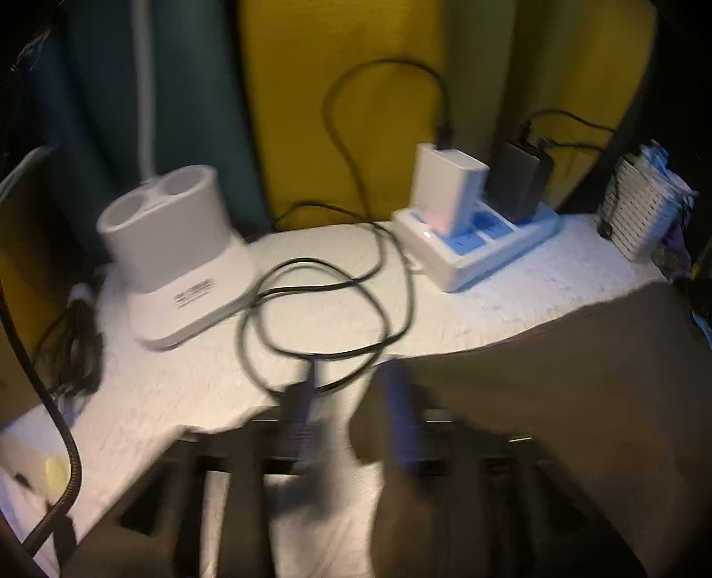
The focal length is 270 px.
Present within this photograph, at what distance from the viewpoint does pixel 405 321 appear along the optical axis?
0.172 metres

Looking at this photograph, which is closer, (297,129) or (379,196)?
(297,129)

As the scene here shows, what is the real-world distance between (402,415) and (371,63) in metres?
0.182

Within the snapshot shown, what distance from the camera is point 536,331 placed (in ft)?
0.542

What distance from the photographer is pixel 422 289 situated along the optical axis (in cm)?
19.1

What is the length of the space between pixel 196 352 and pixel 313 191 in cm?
15.2

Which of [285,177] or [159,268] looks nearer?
[159,268]

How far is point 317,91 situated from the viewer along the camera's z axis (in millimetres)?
136

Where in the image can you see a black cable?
[320,285]

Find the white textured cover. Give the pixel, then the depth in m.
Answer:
(177, 378), 0.135 m

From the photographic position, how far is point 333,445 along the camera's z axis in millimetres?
121

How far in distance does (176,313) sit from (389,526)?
173mm

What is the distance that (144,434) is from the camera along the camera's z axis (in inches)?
4.23

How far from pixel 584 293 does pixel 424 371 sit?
0.192 metres

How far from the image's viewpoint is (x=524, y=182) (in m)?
0.178

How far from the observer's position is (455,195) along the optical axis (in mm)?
164

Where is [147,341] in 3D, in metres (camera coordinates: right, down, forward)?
(-0.138, 0.032, 0.141)

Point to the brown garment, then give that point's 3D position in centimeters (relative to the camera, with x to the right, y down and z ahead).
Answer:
(556,378), at (12.9, 5.5, 13.3)

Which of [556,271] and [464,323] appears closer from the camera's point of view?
[464,323]

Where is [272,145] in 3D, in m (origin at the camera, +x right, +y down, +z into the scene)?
(-0.059, -0.106, 0.170)
